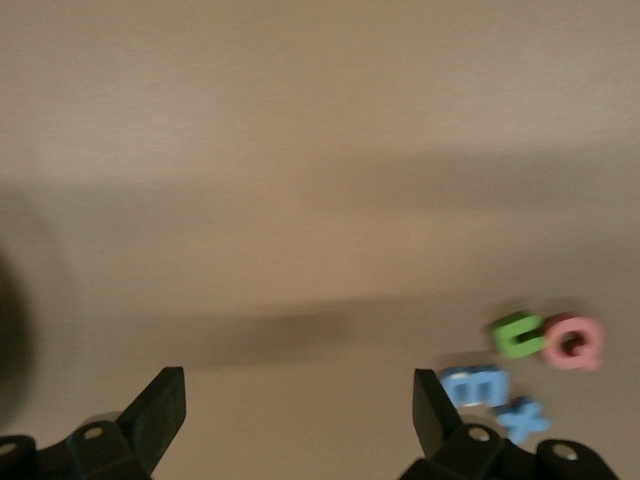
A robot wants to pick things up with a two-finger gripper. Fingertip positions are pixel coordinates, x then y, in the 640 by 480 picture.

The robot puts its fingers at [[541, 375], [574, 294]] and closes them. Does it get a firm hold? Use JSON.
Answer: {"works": true}

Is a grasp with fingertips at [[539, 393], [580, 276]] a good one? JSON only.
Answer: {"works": true}

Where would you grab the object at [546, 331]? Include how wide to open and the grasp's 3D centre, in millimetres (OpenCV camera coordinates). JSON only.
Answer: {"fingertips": [[538, 377], [547, 295]], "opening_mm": 53, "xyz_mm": [131, 56, 229]}

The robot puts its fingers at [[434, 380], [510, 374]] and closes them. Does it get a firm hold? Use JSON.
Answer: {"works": true}

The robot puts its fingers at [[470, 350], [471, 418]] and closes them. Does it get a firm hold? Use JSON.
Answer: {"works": true}

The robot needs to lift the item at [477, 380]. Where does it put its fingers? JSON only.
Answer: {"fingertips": [[468, 417], [474, 349]]}

